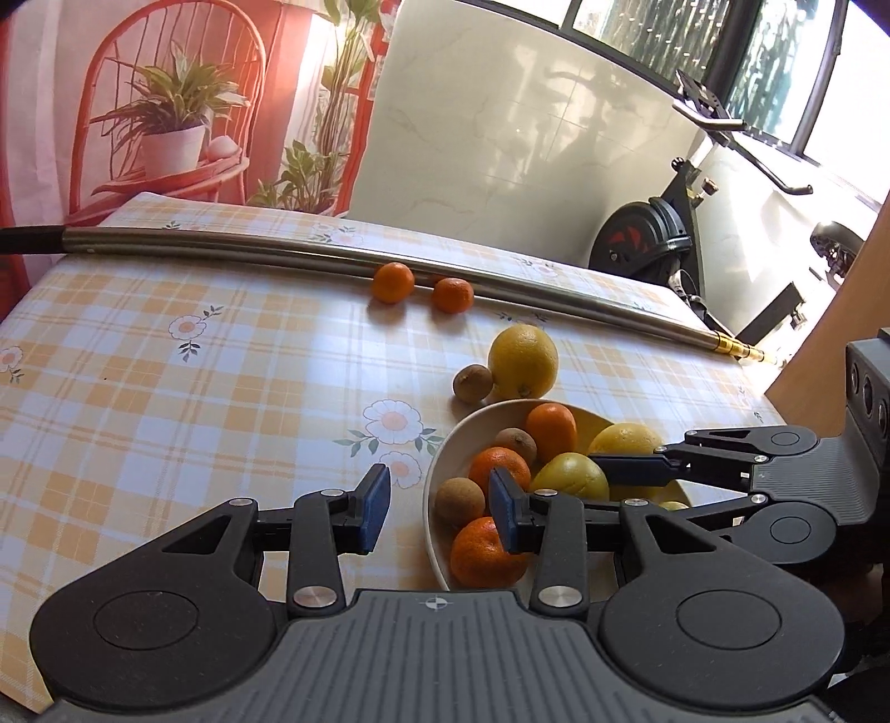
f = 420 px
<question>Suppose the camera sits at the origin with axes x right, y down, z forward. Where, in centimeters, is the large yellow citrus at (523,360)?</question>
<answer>(6.1, -1.1, 29.0)</answer>
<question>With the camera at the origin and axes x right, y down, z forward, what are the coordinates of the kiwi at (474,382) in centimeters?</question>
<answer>(2.6, 0.5, 29.1)</answer>
